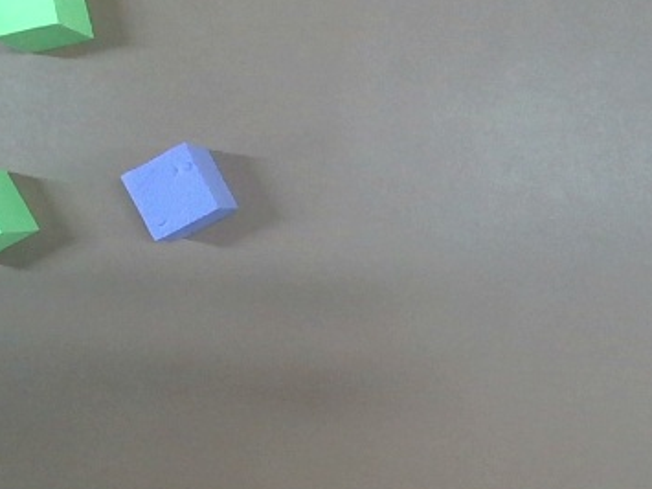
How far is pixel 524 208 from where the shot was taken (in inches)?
23.75

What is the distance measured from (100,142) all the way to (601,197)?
442mm

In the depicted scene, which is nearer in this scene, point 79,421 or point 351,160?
point 351,160

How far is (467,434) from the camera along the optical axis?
2.053 ft

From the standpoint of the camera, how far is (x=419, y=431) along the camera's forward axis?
63.2 cm

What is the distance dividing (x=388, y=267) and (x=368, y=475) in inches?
7.60

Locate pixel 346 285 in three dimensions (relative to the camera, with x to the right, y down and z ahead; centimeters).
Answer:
(1.9, 3.7, 63.3)

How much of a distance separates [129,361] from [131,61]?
0.27 meters

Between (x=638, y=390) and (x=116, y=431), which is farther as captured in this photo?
(x=116, y=431)

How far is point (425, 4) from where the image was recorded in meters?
0.60

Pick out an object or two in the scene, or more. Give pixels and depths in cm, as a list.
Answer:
- purple block (180,190): 58.5 cm

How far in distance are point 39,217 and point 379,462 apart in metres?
0.38

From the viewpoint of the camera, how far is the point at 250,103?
25.00 inches

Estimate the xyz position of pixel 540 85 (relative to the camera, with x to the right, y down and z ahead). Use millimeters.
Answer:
(182, -135, 594)

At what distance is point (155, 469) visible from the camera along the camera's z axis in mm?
675

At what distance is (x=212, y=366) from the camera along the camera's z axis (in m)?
0.66

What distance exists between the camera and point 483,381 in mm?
620
